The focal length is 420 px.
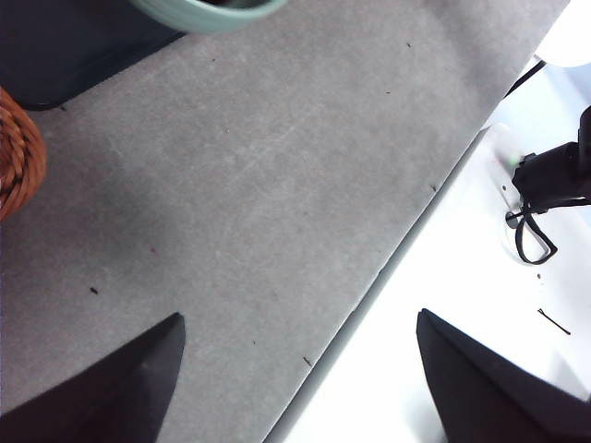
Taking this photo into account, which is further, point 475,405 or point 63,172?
point 63,172

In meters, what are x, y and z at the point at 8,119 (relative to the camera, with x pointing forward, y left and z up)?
(0.207, 0.145, 0.051)

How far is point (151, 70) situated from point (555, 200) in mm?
417

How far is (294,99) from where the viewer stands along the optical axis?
0.370 m

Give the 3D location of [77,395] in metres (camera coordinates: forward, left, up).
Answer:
(0.079, 0.042, -0.033)

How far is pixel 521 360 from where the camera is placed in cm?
43.0

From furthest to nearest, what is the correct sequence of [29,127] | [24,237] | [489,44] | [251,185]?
[489,44] > [251,185] > [24,237] > [29,127]

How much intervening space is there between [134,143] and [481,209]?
34.8 cm

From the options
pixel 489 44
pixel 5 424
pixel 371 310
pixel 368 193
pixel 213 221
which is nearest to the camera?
pixel 5 424

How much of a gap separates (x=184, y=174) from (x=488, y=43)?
434mm

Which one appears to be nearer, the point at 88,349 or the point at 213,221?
the point at 88,349

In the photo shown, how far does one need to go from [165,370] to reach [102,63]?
26.2cm

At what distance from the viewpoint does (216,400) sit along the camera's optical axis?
286mm

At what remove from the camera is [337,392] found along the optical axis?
0.327 metres

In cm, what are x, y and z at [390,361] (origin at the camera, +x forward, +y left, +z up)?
(35.6, -7.4, -11.8)

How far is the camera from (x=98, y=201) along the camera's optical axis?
27.7 cm

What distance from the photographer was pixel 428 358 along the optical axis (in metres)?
0.111

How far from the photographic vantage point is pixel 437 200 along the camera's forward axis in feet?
1.405

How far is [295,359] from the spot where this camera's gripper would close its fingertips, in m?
0.209

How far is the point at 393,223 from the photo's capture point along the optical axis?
392 millimetres

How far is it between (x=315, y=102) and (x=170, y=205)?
164 mm

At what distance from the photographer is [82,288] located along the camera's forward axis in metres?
0.263

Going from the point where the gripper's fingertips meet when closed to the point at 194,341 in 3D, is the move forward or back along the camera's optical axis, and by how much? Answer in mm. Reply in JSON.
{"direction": "forward", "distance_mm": 164}

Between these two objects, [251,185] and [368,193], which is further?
[368,193]

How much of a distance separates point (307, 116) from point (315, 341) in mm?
193

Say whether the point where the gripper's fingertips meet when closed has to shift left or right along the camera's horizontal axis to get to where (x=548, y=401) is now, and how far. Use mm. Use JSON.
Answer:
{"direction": "right", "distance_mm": 42}

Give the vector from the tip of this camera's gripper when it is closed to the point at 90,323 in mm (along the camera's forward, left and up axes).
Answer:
(138, 132, -33)
